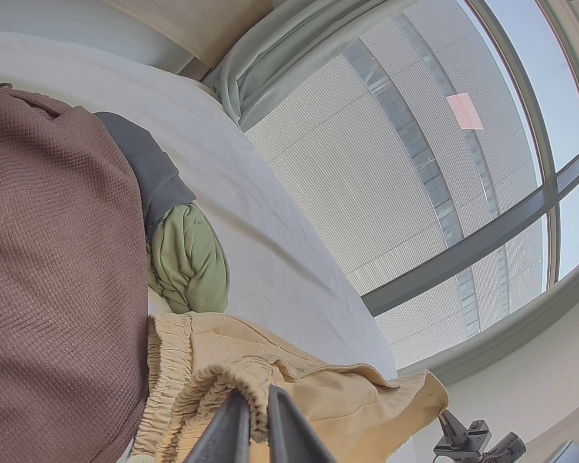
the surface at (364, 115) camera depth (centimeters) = 109.5
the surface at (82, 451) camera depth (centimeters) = 4.4
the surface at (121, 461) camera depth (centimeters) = 6.3
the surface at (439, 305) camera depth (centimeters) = 141.7
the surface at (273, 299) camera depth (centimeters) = 36.0
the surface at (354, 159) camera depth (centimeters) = 117.3
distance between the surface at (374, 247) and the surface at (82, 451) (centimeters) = 144.8
